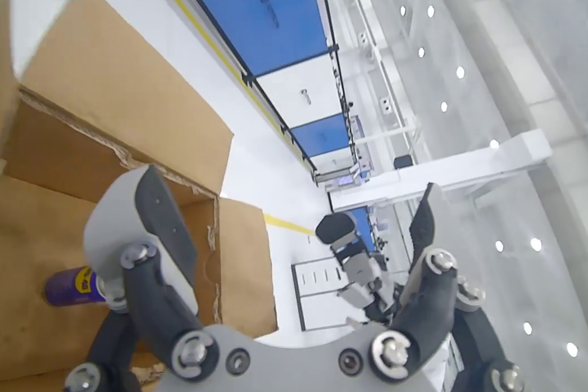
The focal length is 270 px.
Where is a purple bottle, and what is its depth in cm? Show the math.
Pixel: (67, 288)
Edges: (71, 268), (75, 305)
Size in the image = √((75 - 71)² + (305 - 268)²) = 37 px
Real size ≈ 4.2 cm
Depth = focal length · real size / size in the image = 270 · 4.2 / 37 = 30.6 cm
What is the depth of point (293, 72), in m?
3.256
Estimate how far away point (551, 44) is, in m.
4.569
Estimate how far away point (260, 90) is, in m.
3.451
